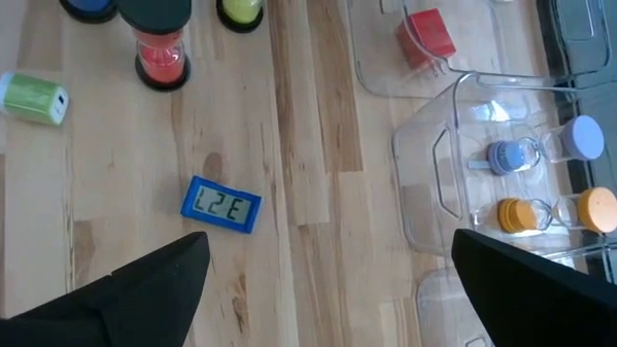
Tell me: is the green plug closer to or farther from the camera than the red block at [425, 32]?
closer

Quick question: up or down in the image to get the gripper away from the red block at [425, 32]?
down

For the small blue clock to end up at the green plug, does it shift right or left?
left

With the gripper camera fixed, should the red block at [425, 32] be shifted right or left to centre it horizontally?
left

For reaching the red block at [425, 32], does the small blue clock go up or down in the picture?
up

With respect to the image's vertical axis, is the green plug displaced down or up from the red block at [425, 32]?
down

